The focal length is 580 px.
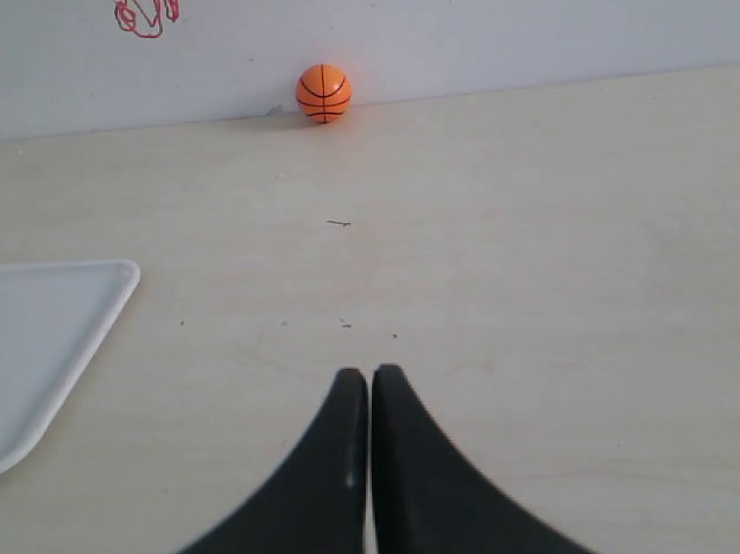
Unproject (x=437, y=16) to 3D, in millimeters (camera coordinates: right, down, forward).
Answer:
(71, -273, 605)

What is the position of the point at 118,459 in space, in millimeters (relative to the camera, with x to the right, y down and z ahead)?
(-134, 97, 317)

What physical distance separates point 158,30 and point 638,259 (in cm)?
54.1

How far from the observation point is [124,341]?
0.393m

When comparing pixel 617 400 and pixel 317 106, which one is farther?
pixel 317 106

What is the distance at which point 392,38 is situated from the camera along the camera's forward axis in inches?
24.51

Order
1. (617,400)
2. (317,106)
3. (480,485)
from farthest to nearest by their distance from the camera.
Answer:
(317,106)
(617,400)
(480,485)

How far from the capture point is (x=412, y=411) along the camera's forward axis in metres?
0.098

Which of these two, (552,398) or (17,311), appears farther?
(17,311)

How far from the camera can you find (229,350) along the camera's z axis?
1.218 feet

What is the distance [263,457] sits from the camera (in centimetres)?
30.5

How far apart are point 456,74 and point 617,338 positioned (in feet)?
1.327

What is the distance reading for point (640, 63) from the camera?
62.5 cm

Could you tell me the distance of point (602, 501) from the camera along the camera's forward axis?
0.264m

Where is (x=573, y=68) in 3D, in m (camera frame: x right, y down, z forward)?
(0.220, -0.227, 0.632)

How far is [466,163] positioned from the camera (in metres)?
0.523

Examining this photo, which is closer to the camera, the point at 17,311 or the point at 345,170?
the point at 17,311

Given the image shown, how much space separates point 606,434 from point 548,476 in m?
0.038

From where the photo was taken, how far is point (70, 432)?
0.337m

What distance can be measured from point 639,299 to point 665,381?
6.4cm

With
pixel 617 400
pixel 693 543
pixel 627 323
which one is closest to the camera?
pixel 693 543

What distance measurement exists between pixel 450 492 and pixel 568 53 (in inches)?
25.31

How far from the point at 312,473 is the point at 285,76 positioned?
0.639m
